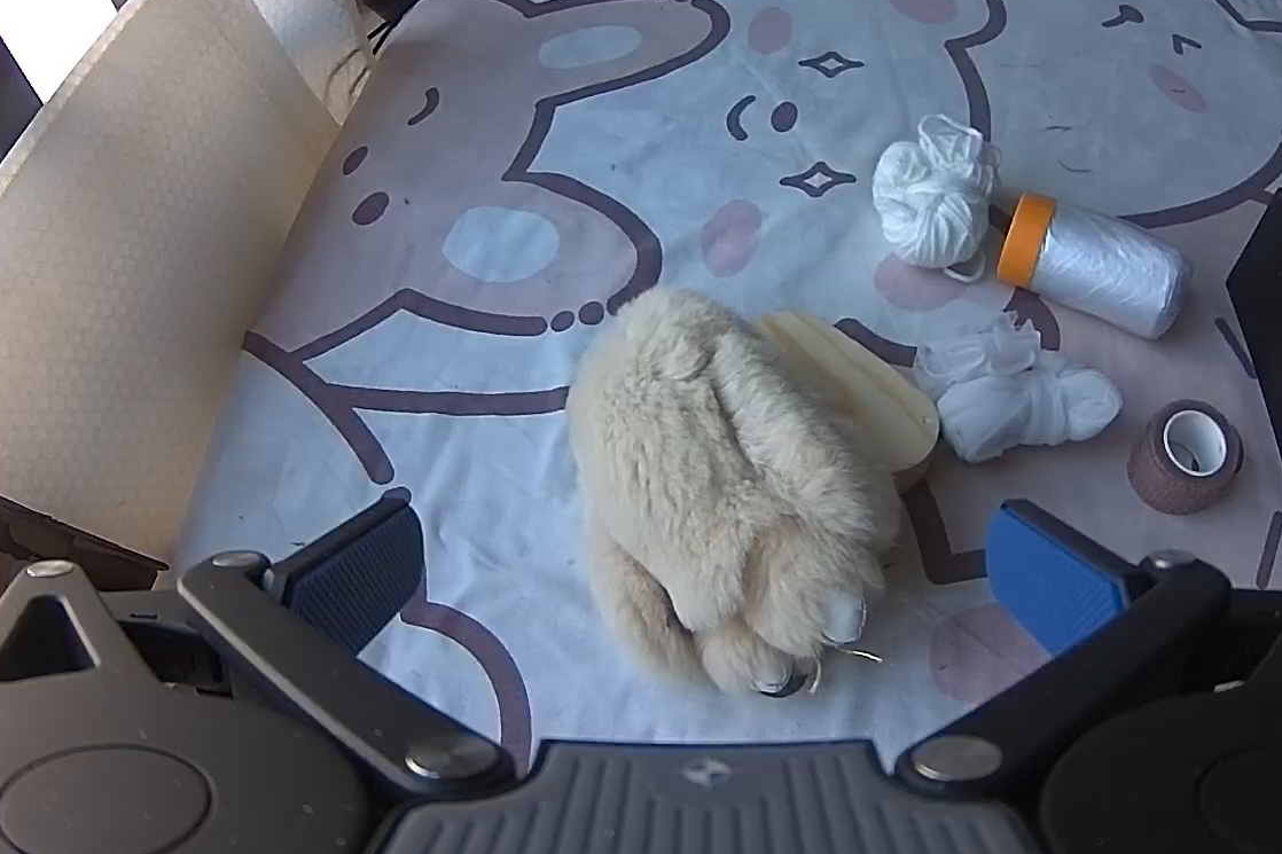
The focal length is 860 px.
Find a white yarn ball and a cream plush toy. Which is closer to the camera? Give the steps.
White yarn ball: pixel (935, 189), depth ≈ 37.4 cm
Cream plush toy: pixel (728, 493), depth ≈ 26.6 cm
Depths: 26.6 < 37.4
Answer: cream plush toy
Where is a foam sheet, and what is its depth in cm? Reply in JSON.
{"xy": [87, 252], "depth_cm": 34.3}
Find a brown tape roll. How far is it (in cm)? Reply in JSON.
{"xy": [1185, 455], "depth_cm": 31.1}
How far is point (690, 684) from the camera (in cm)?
28.0
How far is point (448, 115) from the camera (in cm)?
50.1
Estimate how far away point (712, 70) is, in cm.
49.5
